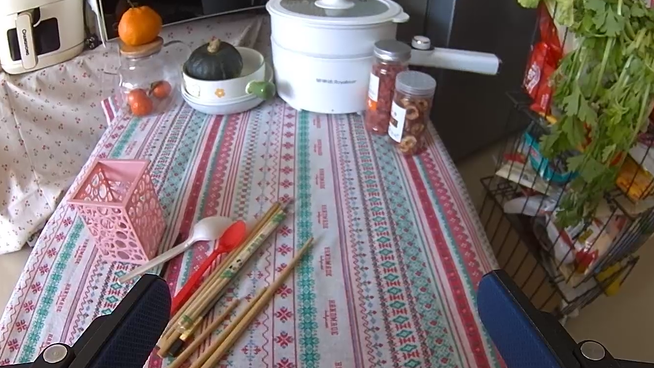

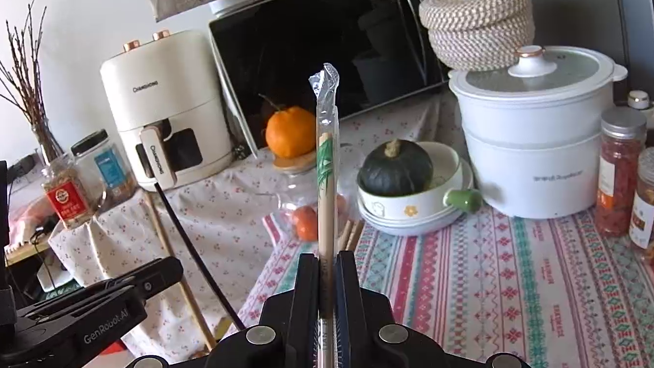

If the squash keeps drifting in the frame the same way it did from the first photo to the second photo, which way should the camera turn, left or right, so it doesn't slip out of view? Right.
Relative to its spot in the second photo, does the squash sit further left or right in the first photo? Left.
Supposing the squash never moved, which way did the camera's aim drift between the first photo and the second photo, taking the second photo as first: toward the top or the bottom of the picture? The bottom.
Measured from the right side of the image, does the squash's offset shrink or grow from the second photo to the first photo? Grow.
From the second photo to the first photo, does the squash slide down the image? No.
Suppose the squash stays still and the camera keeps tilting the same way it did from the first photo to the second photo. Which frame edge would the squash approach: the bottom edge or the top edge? The bottom edge.
